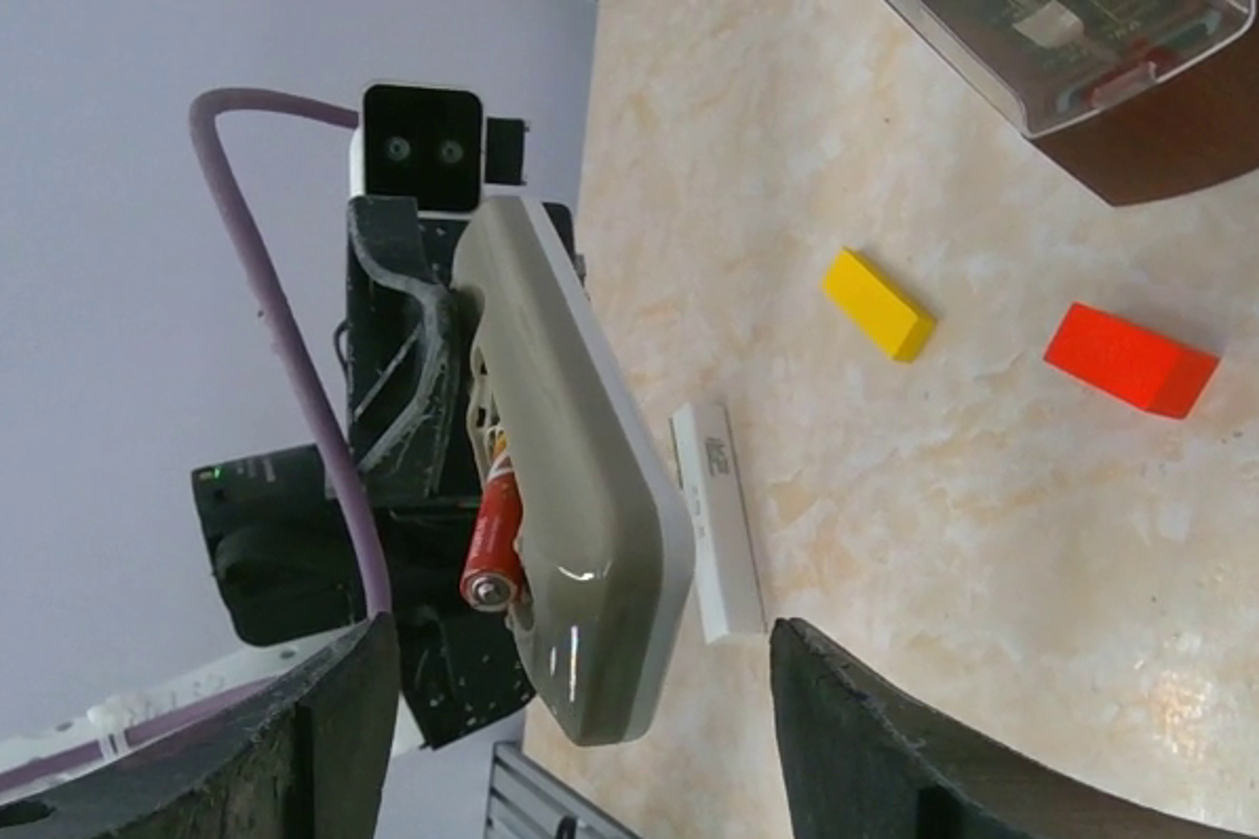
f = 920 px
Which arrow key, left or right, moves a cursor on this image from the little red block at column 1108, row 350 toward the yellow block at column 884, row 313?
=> left
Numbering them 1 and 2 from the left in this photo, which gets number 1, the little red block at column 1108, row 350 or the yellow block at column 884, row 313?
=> the yellow block
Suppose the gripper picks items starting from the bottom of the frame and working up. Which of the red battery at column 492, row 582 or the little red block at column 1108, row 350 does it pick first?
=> the red battery
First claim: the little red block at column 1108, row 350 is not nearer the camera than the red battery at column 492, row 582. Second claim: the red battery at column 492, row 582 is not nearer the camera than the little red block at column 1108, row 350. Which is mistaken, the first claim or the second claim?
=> the second claim
